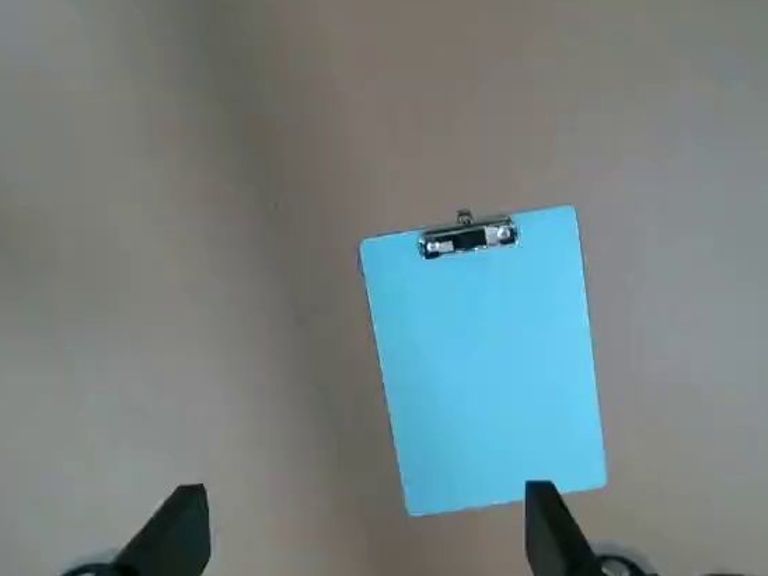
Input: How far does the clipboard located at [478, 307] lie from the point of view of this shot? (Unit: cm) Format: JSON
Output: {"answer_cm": 56.0}
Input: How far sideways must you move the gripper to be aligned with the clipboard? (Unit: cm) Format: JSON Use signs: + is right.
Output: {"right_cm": 8.7}
